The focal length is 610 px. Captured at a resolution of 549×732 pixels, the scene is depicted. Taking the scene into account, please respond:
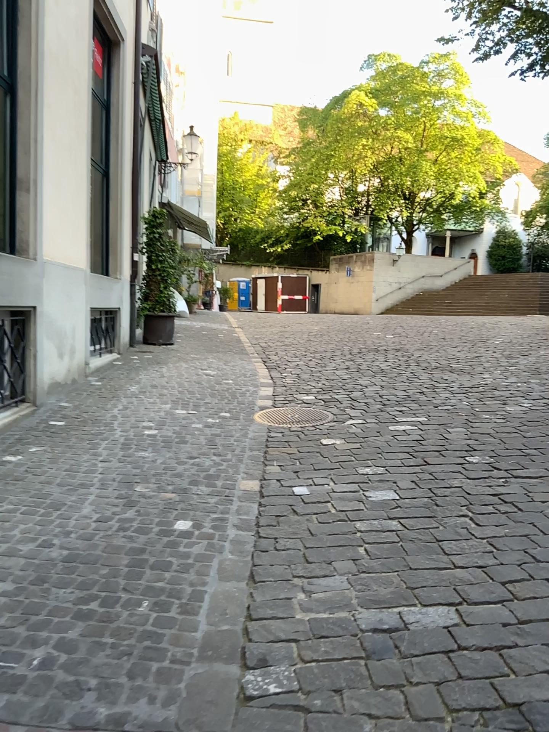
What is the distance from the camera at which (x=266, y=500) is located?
11.2 feet

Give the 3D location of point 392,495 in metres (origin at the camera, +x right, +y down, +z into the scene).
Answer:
(0.69, 0.80, 3.57)

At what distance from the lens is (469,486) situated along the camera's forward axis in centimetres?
372

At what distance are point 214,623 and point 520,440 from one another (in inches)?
125

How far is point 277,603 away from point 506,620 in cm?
87

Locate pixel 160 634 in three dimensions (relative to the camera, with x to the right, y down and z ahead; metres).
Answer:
(-0.40, 0.98, 2.15)

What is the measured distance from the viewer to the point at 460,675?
200 cm

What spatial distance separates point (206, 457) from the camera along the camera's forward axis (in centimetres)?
412

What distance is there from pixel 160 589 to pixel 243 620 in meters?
0.39

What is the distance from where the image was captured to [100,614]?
2.26 meters

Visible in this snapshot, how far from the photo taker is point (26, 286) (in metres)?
4.61

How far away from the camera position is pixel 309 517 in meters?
3.21

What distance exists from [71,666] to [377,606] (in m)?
1.13

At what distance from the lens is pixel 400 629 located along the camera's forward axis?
2225 millimetres

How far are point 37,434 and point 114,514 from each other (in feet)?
5.37

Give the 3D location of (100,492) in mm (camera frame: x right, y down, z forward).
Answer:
(-984, 760, 3461)

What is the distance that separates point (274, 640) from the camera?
215 cm
